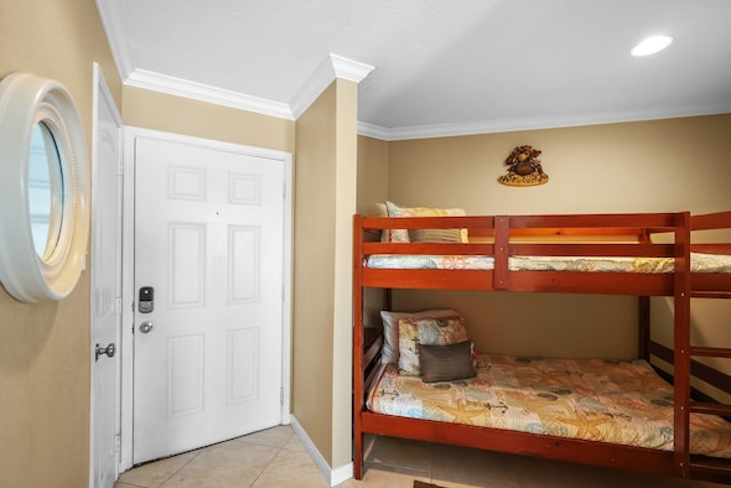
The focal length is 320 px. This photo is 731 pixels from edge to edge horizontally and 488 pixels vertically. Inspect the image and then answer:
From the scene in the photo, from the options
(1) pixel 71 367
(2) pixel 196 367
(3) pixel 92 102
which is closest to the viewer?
(1) pixel 71 367

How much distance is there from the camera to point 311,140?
86.6 inches

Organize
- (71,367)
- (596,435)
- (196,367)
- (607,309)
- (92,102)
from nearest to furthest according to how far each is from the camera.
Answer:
(71,367), (92,102), (596,435), (196,367), (607,309)

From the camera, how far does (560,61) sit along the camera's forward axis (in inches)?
74.5

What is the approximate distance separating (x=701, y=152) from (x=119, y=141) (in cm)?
410

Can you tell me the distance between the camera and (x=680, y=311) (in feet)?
4.89

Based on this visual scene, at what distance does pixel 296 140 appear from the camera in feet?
8.08

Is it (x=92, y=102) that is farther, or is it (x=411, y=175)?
(x=411, y=175)

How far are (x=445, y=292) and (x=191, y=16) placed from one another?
250 centimetres

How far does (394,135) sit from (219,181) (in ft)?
5.25

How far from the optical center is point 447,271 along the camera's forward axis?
5.66ft

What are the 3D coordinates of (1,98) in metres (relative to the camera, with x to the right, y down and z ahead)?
(-0.74, -0.29, 0.66)

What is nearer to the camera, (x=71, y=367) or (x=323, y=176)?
(x=71, y=367)

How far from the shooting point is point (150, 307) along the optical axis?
6.59 feet

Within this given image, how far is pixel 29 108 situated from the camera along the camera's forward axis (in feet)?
2.24

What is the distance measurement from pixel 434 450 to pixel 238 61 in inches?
109

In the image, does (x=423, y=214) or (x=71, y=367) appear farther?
(x=423, y=214)

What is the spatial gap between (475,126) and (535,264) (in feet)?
5.38

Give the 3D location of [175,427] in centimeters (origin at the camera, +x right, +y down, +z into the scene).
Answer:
(-123, 119, 208)

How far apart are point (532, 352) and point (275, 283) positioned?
2185 millimetres

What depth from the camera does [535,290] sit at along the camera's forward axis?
163 centimetres

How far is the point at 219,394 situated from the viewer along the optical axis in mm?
2224

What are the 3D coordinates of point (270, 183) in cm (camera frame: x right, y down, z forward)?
(-70, -44, 238)
